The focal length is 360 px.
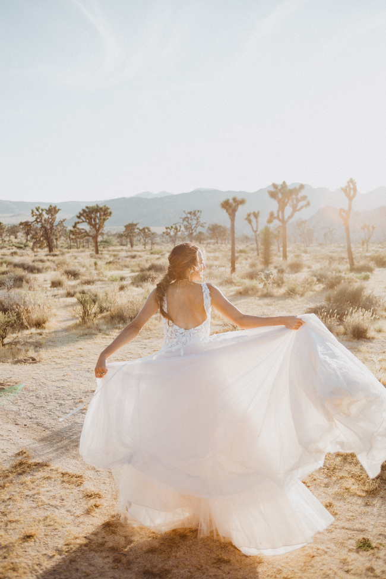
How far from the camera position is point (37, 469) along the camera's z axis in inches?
144

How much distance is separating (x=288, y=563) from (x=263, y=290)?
12482 mm

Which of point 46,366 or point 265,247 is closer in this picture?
point 46,366

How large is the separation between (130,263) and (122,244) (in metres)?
42.7

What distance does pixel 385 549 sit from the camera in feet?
8.71

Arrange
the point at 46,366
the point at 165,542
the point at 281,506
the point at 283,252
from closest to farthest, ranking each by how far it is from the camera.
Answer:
the point at 281,506 → the point at 165,542 → the point at 46,366 → the point at 283,252

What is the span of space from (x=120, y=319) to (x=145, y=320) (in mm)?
7127

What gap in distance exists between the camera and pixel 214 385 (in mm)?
2535

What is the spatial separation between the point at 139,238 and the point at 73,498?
60.3 meters

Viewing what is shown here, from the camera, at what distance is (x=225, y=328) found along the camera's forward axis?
30.2ft

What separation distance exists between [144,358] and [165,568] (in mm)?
1401

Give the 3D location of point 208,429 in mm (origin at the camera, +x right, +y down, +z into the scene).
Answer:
(101, 931, 2430)

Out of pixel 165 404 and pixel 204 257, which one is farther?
pixel 204 257

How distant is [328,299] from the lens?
11.7 meters

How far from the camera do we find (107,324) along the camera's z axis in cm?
967

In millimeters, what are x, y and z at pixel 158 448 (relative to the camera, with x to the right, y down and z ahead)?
(-228, 1061, 2428)

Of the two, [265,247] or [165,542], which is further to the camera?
[265,247]

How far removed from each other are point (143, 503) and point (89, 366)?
4.58 meters

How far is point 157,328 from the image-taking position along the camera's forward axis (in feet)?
31.5

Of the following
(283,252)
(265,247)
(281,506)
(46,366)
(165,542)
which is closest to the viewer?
(281,506)

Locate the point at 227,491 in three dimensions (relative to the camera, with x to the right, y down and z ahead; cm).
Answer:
(22, 128, 230)

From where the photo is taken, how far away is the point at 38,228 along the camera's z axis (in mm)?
39438

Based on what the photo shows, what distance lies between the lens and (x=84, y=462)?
3.85 m
